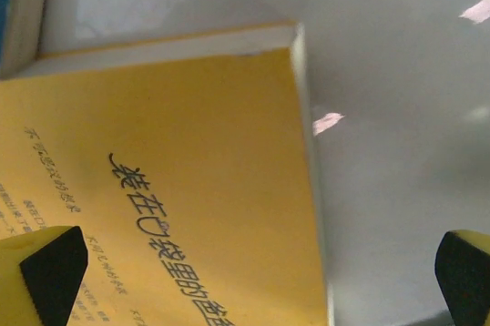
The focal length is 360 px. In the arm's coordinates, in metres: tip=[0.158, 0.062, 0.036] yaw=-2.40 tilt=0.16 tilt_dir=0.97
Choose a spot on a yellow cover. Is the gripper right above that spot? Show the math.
Yellow cover: at (149, 200)
Where the gripper would land: (266, 217)
Offset right in the picture: about -0.034 m
Offset up in the picture: about 0.003 m
Picture right, in the arm's axes = (cos(yaw), sin(yaw)) = (cos(-2.40), sin(-2.40)) = (-0.737, -0.675)
Picture up, in the arm's axes = (-sin(yaw), cos(yaw)) = (0.675, -0.737)
Move = offset right * picture right + offset up * picture up = -0.034 * (-0.737, -0.675) + 0.003 * (0.675, -0.737) = (0.027, 0.021) m
Goal = tip + move = (0.158, 0.062) + (0.027, 0.021) = (0.185, 0.083) m
Length of the move = sqrt(0.027^2 + 0.021^2) = 0.034 m
Lined up (within 0.02 m)? 0.034 >= 0.02, so no
